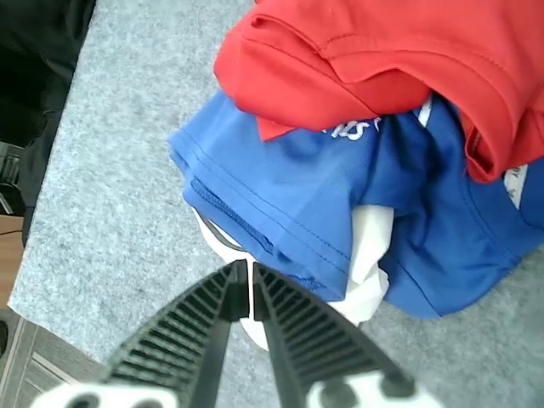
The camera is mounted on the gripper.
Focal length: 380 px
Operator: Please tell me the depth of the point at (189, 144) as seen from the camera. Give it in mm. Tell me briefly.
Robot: The z-distance from the camera to the point at (189, 144) is 315 mm.
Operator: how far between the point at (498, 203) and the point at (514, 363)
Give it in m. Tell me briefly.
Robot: The distance separating the point at (498, 203) and the point at (514, 363) is roughly 0.096 m.
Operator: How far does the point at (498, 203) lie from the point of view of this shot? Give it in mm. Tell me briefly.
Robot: The distance from the camera to the point at (498, 203) is 237 mm.
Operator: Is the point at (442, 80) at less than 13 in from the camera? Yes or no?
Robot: yes
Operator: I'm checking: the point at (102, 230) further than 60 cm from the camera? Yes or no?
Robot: no
